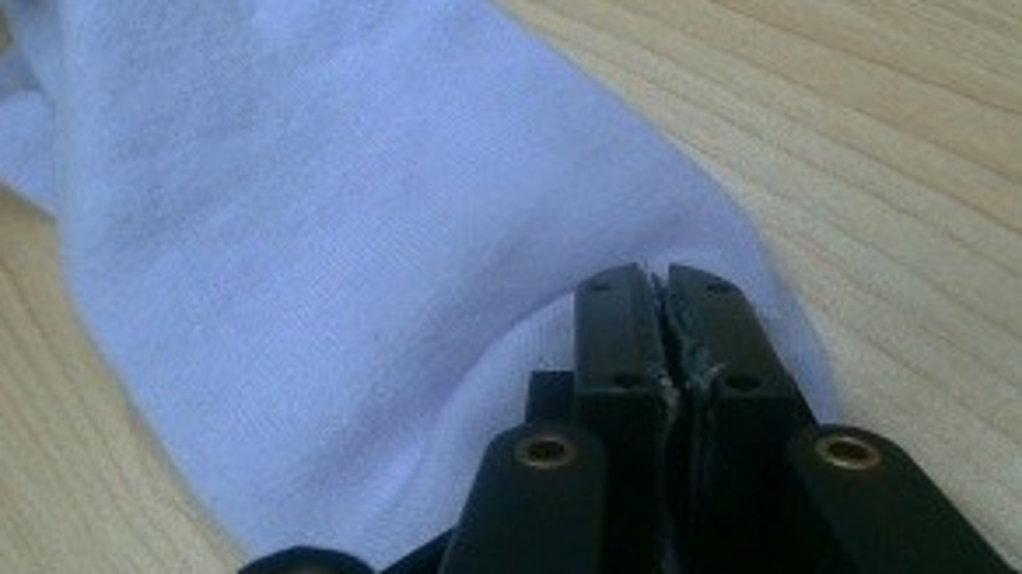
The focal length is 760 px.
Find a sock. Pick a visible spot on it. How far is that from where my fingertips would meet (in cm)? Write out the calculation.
Where the fingertips would meet: pixel (636, 344), depth ≈ 11.2 cm
Sock: pixel (337, 173), depth ≈ 11.5 cm
Ahead = object depth - fingertip depth = 11.5 - 11.2 = 0.3 cm
Right of the fingertips ≈ -4.5 cm
Down from the fingertips ≈ -2.6 cm
Straight-line distance = √(ahead² + right² + down²) = √(0.3² + (-4.5)² + (-2.6)²) = 5.2 cm
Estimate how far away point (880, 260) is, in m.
0.119
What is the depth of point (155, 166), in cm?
11.3
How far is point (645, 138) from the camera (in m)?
0.108
